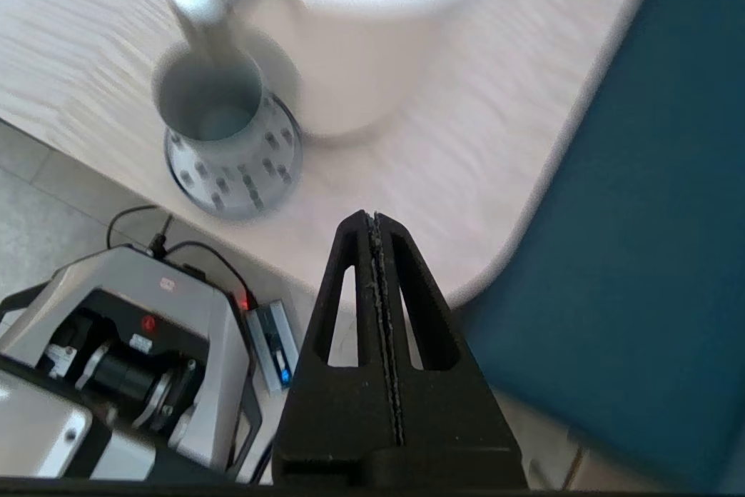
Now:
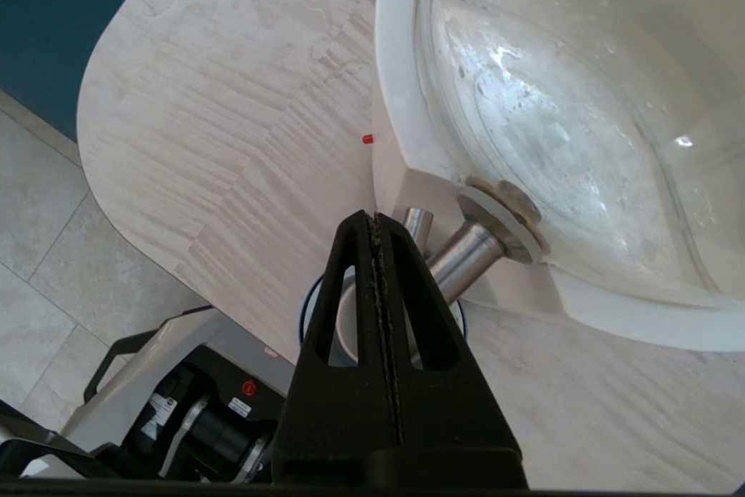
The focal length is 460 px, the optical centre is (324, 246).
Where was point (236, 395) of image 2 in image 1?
[136, 332]
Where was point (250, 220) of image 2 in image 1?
[110, 89]
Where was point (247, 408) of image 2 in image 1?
[149, 343]
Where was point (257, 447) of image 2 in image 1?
[163, 382]
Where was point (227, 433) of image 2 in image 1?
[131, 374]
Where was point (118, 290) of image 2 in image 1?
[4, 261]
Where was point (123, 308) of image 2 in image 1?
[11, 279]
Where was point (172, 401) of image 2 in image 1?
[71, 350]
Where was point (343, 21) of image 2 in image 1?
out of view
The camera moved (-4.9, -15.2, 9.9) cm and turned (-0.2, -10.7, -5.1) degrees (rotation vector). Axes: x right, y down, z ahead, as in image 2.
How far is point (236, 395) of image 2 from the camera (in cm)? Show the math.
Same point in image 1: (136, 332)
Lens distortion: small
Without the rotation = (136, 332) rotated by (0.2, 10.7, 5.1) degrees = (224, 313)
Parallax in y = 313 - 395 = -82 px
Pixels from centre = 313 - 246 = 67 px
Depth = (focal length · move down - pixels from centre · move ahead) / parallax = (460 · (-15.2) - 67 · 9.9) / (-82) = (-6992 - 663.3) / (-82) = -7655.3 / (-82) = 93.4 cm
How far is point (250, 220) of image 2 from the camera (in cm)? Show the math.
Same point in image 1: (110, 89)
Lens distortion: small
Without the rotation = (110, 89) rotated by (0.2, 10.7, 5.1) degrees = (220, 83)
Parallax in y = 83 - 220 = -137 px
Pixels from centre = 83 - 246 = -163 px
Depth = (focal length · move down - pixels from centre · move ahead) / parallax = (460 · (-15.2) - (-163) · 9.9) / (-137) = (-6992 - (-1613.7)) / (-137) = -5378.3 / (-137) = 39.3 cm
